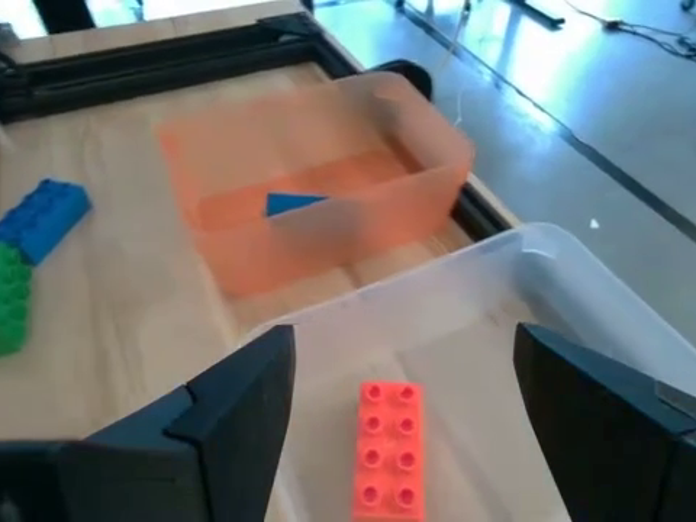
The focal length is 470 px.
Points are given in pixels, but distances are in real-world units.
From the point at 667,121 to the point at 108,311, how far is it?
7.990 feet

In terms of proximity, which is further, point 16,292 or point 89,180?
point 89,180

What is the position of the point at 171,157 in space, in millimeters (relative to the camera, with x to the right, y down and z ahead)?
(-119, -70, 323)

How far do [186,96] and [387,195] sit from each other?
11.31 inches

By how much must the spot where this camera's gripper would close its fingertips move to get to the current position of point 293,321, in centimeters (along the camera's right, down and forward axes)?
(-3.9, 0.9, 10.7)

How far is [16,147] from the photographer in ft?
1.35

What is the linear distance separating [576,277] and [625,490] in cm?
20.6

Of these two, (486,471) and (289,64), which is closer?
(486,471)

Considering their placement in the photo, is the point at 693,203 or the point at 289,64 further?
the point at 693,203

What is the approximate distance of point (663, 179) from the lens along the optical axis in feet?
5.75

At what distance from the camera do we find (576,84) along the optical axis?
2.24m

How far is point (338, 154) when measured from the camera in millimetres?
394

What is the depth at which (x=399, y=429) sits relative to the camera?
221mm

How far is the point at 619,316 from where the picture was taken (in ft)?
0.76

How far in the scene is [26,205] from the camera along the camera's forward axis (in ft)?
1.09

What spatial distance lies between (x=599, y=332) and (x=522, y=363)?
18.1cm

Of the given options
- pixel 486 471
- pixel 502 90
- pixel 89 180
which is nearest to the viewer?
pixel 486 471

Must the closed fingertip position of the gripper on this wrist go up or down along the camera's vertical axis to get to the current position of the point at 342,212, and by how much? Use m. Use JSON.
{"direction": "up", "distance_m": 0.048}

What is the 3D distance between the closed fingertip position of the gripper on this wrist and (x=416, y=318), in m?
0.16

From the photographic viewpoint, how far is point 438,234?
1.107 feet

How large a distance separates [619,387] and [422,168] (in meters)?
0.31

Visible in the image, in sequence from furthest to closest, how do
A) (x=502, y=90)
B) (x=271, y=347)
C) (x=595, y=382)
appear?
1. (x=502, y=90)
2. (x=271, y=347)
3. (x=595, y=382)

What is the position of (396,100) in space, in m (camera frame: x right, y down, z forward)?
(0.039, -0.129, 0.376)

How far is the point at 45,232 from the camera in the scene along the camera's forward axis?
0.33m

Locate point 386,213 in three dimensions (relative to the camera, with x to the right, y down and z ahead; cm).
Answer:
(2.5, -3.0, 29.7)

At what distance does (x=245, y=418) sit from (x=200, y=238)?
0.640ft

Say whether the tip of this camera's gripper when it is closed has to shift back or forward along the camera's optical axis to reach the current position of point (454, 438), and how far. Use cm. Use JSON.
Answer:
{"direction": "forward", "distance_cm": 13.2}
